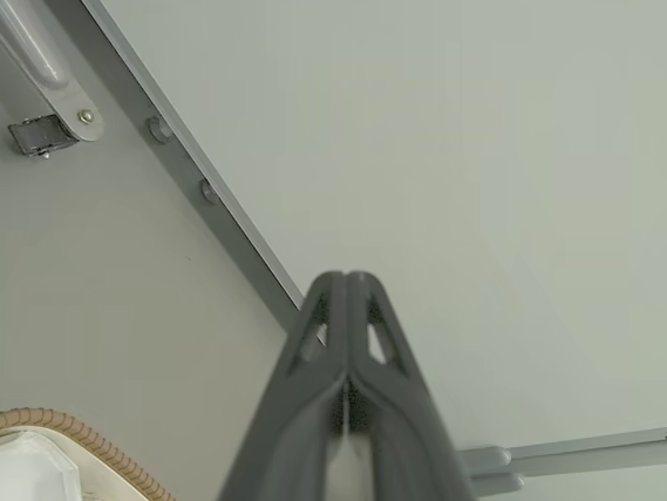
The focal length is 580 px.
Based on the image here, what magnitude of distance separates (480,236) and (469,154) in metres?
0.108

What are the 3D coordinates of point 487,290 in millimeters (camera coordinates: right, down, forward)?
(195, 50, 723)

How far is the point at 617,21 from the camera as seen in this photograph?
512mm

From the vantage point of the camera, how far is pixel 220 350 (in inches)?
29.17

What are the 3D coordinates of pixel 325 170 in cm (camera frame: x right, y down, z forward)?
(-0.8, -9.4, 67.3)

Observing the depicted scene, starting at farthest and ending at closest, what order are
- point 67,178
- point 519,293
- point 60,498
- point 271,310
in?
point 271,310 → point 519,293 → point 67,178 → point 60,498

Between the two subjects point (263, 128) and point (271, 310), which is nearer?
point (263, 128)

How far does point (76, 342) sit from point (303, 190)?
0.302 metres

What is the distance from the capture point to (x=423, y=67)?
577mm

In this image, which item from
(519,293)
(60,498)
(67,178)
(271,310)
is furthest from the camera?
(271,310)

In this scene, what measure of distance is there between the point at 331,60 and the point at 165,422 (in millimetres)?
429

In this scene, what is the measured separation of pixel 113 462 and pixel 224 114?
402 millimetres

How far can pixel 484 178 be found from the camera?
63.5 centimetres

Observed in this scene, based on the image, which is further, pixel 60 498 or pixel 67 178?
pixel 67 178

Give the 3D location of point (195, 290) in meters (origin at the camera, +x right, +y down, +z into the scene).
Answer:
(-0.175, 0.051, 0.735)

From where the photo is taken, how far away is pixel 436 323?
774 millimetres

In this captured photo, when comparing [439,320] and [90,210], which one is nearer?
[90,210]

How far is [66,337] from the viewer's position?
55.7 cm

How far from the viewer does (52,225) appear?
0.579m

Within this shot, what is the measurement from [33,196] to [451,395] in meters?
0.614

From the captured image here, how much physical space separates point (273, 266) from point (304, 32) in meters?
0.315

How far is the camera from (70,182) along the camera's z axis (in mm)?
615

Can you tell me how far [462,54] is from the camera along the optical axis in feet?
1.843
